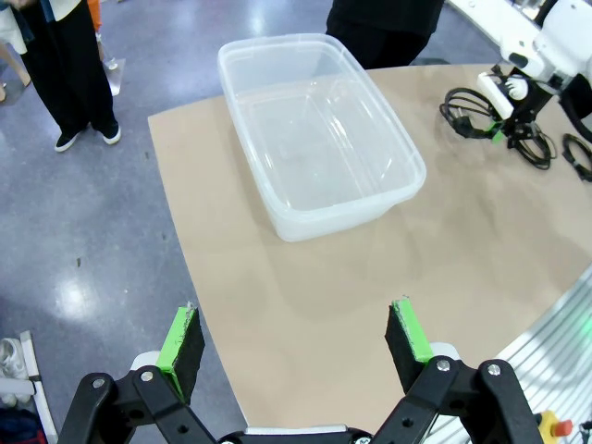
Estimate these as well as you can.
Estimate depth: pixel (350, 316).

Approximately 43.1cm.

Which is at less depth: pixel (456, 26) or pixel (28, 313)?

Pixel (28, 313).

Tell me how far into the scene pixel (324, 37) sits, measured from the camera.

Approximately 51.2cm.

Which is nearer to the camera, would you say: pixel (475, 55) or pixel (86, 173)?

Pixel (86, 173).

